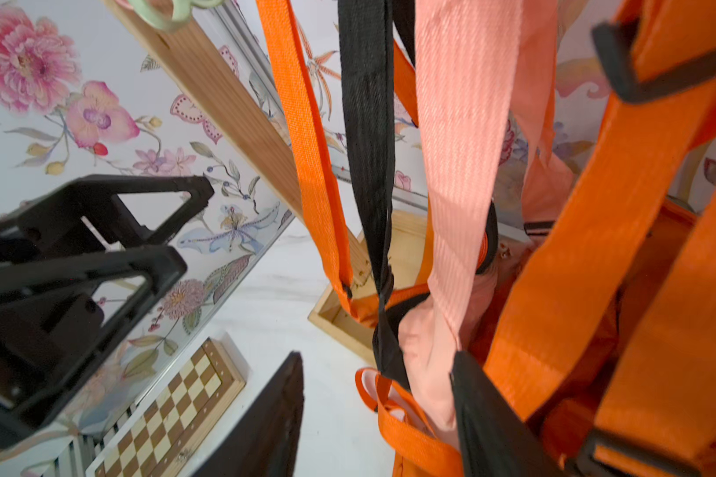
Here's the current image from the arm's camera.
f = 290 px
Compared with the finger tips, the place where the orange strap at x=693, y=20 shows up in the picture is higher.
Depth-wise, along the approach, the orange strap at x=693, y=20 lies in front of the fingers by 0.9 cm.
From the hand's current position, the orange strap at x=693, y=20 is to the right.
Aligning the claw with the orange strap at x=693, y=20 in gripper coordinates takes 6.6 cm to the right and 9.2 cm up.
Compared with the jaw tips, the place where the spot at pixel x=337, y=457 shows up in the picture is lower.
